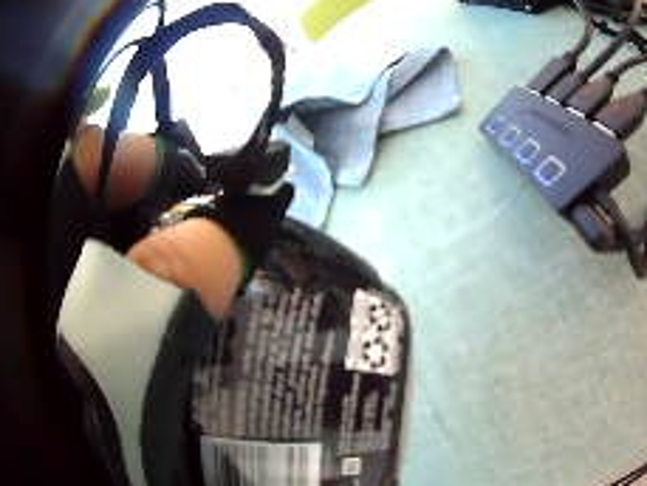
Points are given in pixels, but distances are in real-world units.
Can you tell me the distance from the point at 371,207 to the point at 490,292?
0.12m

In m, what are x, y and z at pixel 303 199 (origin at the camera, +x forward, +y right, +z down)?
(0.252, -0.023, -0.046)

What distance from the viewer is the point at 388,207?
173mm

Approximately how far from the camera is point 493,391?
0.09 meters

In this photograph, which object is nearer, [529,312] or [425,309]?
[529,312]

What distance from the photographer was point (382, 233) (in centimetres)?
17.2

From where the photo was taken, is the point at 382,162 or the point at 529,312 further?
the point at 382,162

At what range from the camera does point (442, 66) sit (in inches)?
5.99

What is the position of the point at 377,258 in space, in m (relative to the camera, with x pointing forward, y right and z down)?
(0.173, 0.040, 0.012)

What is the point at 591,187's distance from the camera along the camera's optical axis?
1.55 inches

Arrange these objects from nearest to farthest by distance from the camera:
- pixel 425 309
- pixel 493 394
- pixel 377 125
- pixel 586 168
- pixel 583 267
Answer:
pixel 586 168, pixel 583 267, pixel 493 394, pixel 425 309, pixel 377 125

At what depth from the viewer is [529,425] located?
0.06 metres

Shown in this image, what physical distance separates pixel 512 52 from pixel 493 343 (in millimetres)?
235

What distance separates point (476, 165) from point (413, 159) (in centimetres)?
5.2

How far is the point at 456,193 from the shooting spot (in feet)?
0.42

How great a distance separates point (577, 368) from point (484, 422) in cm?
6.5

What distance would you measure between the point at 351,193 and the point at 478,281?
0.14 metres

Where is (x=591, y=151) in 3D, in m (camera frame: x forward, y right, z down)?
(0.037, 0.089, -0.036)

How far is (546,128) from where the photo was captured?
6.0 cm

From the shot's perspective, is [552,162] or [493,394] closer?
[552,162]

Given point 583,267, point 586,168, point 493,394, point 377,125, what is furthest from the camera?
point 377,125

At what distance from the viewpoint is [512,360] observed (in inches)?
3.31

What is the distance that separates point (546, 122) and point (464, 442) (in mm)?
195
